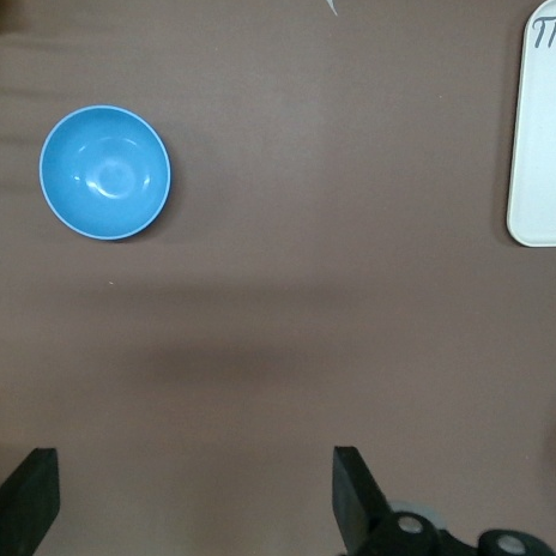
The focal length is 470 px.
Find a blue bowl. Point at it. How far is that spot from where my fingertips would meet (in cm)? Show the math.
Where the fingertips would meet: pixel (197, 456), depth ≈ 16.4 cm
Blue bowl: pixel (104, 162), depth ≈ 51.3 cm
Forward = object depth - fingertip depth = 51.3 - 16.4 = 34.9 cm
Right of the fingertips ≈ -12.5 cm
Down from the fingertips ≈ -19.3 cm
Total distance = √(forward² + right² + down²) = √(34.9² + (-12.5)² + (-19.3)²) = 41.8 cm
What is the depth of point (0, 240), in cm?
54.0
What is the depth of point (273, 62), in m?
0.505
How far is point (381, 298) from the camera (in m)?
0.555
